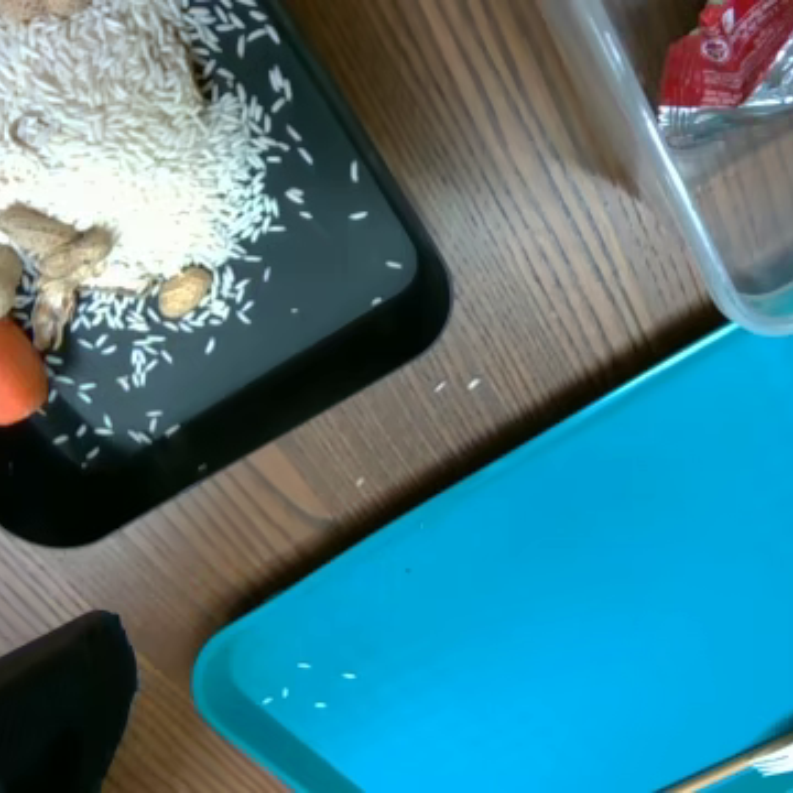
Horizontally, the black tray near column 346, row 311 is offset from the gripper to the left.
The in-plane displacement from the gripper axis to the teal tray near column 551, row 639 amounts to 40 mm right and 199 mm down.
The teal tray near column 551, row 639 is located 286 mm from the end effector's fingertips.
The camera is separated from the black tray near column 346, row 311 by 276 mm.
